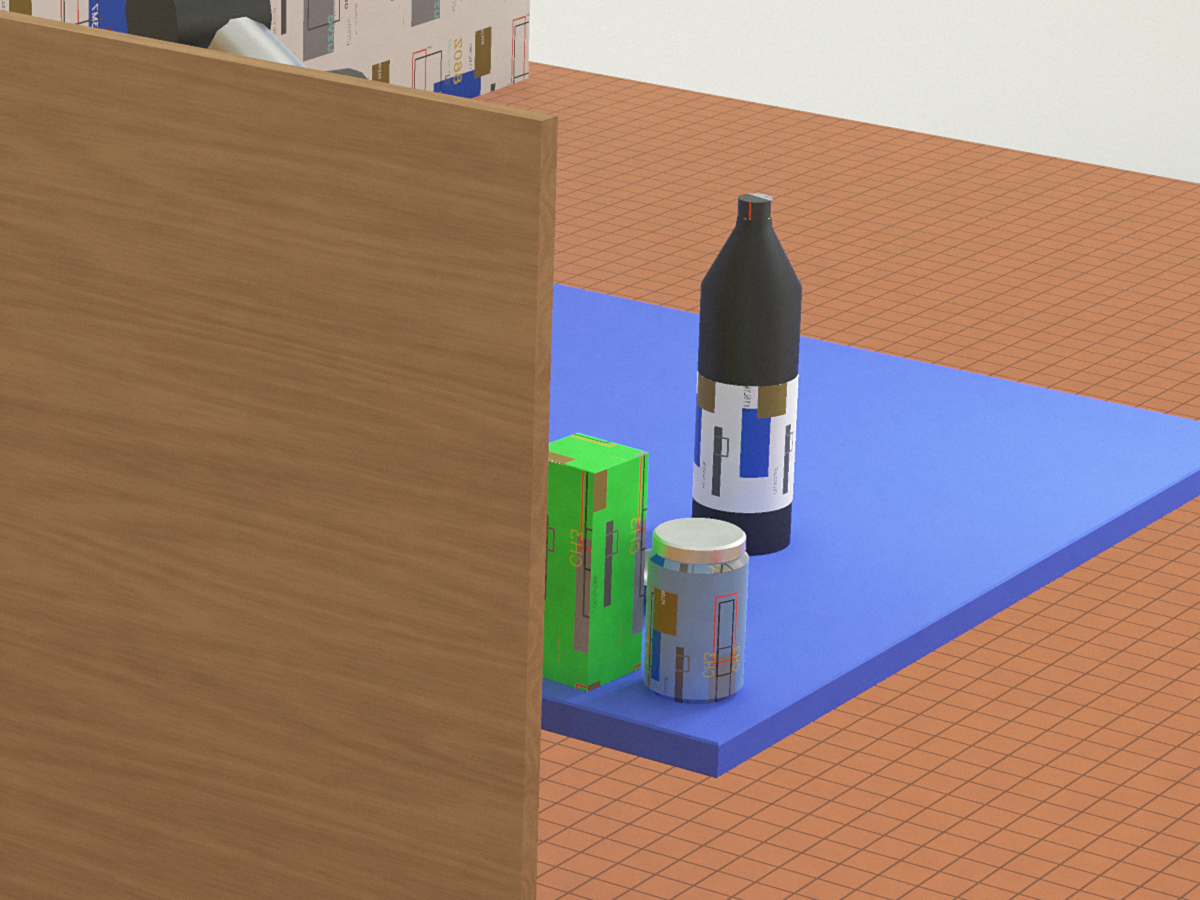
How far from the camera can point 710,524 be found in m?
3.413

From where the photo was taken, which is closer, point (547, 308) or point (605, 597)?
point (547, 308)

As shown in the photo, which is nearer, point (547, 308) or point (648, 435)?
point (547, 308)

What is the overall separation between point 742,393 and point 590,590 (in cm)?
36.2

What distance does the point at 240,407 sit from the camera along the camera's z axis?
10.275 feet

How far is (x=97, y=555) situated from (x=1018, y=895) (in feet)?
6.871

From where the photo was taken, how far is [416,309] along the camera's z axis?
9.905ft

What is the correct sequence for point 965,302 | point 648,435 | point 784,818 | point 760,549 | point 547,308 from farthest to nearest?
1. point 965,302
2. point 784,818
3. point 648,435
4. point 760,549
5. point 547,308

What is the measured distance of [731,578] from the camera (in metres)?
3.374

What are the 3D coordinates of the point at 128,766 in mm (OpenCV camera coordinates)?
(-361, 242, 3285)

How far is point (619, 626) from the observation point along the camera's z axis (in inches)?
135.25

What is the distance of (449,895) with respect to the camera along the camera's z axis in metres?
3.138

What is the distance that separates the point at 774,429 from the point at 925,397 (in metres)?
0.510

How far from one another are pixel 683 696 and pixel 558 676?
0.108 m

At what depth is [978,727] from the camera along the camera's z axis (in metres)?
5.597

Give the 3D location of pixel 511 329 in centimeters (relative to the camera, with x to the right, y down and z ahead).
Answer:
(-6.1, -8.4, 297.7)

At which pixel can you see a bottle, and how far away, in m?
(748, 383), 3.687 m

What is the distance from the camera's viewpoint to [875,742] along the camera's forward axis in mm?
5537
